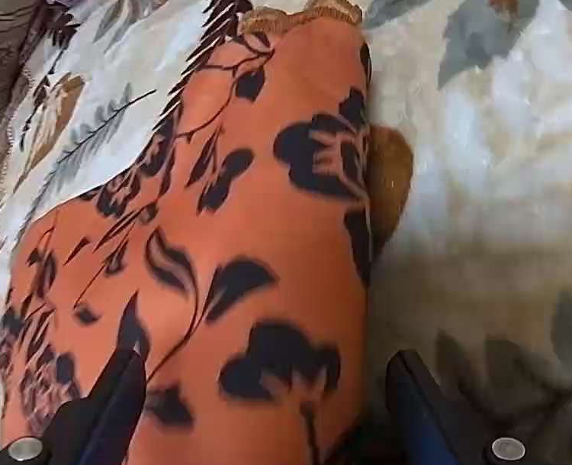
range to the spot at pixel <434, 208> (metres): 0.161
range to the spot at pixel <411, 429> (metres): 0.096
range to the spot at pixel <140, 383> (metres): 0.112
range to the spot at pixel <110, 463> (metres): 0.087
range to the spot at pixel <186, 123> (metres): 0.187
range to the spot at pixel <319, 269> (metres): 0.121
